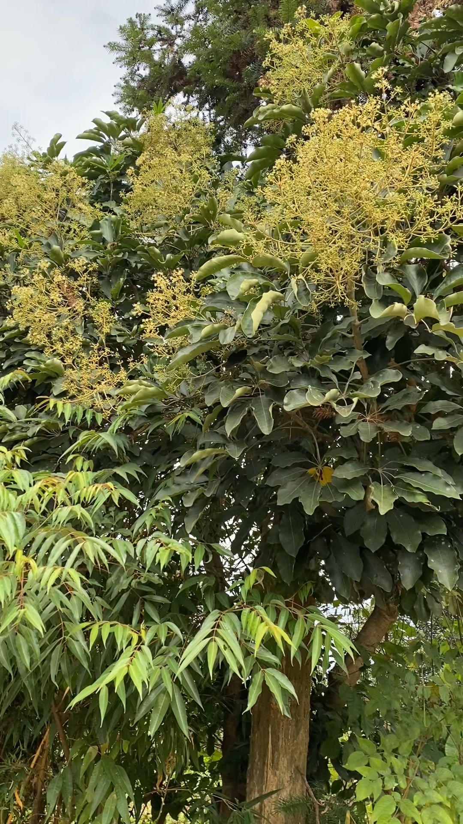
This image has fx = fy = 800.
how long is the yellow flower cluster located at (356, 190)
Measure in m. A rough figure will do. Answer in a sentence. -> I make the yellow flower cluster located at (356, 190) about 0.8 m.
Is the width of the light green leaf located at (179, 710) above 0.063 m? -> No
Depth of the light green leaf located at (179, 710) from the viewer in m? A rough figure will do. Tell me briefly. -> Approximately 2.6 m.
